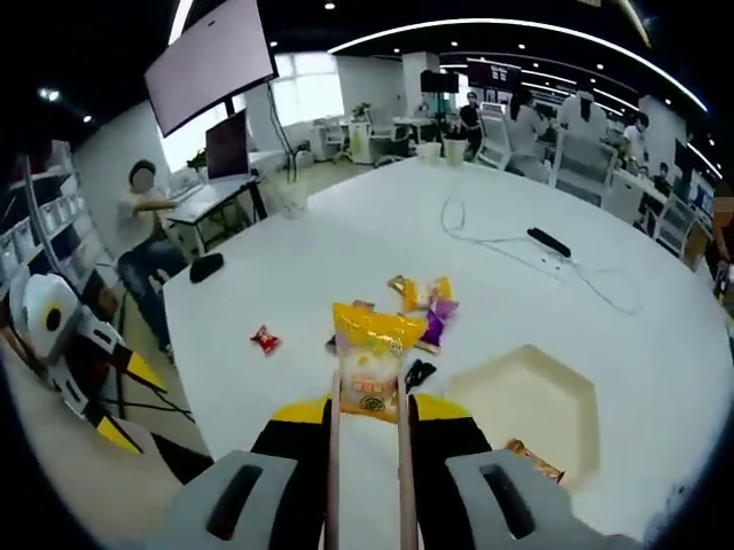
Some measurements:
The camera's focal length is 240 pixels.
The distance from the camera to the spot at (507, 195) exceeds that to the spot at (507, 233) by 16 cm.
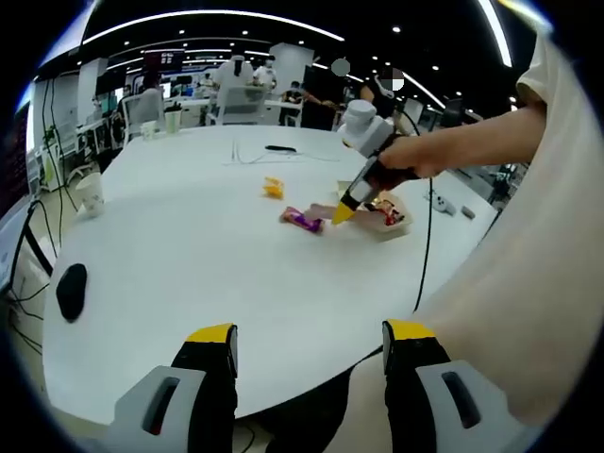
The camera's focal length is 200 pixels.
The distance from the camera to the spot at (155, 293) exceeds that to the spot at (292, 378) by 3 cm.
